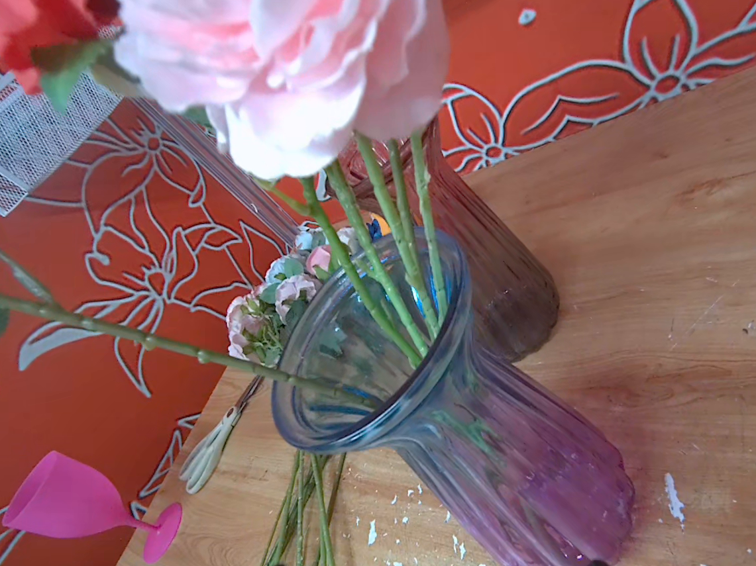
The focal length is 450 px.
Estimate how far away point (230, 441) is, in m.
0.64
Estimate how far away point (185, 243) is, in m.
0.81
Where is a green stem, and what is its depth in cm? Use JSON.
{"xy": [438, 275], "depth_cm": 17.6}
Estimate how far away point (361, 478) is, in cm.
45.2
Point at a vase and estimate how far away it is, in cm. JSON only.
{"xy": [527, 474], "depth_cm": 21.6}
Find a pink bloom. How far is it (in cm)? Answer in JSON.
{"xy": [297, 38], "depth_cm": 7.8}
